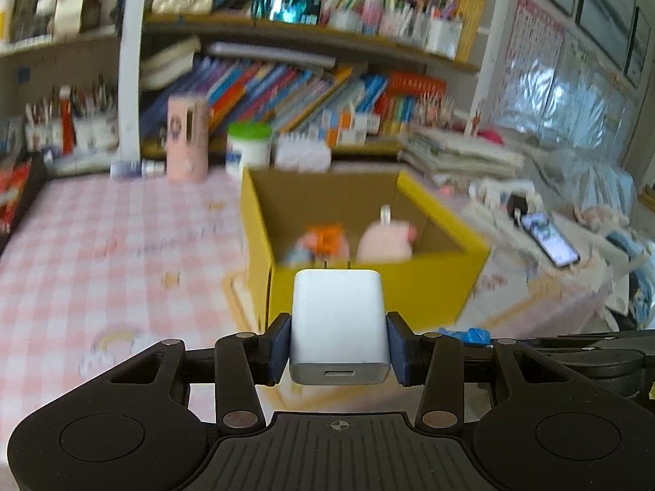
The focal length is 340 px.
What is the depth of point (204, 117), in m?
0.583
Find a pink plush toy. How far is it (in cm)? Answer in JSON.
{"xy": [386, 241], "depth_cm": 42.5}
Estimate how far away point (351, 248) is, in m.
0.525
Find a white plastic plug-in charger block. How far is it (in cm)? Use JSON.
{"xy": [339, 340], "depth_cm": 13.3}
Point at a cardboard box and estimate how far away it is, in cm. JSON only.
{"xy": [430, 288], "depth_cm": 35.1}
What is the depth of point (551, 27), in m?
1.286
